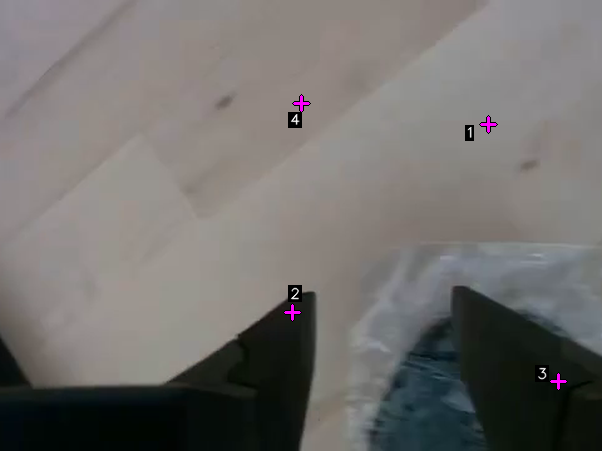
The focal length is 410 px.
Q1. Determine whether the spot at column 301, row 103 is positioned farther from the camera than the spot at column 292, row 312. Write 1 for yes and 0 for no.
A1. 1

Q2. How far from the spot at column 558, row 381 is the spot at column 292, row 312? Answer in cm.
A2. 5.2

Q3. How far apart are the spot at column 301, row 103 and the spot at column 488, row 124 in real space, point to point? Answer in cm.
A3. 7.0

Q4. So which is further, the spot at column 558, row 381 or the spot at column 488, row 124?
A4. spot at column 488, row 124

